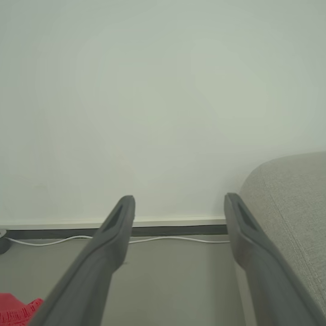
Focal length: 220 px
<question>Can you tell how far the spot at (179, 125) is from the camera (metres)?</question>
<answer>0.562 metres from the camera.</answer>
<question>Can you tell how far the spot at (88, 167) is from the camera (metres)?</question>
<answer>0.649 metres from the camera.</answer>
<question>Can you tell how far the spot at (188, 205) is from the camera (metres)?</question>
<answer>0.684 metres from the camera.</answer>
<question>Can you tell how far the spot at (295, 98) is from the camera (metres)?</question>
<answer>0.500 metres from the camera.</answer>
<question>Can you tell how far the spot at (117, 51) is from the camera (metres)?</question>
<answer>0.499 metres from the camera.</answer>
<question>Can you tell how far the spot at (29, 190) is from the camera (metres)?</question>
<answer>0.714 metres from the camera.</answer>
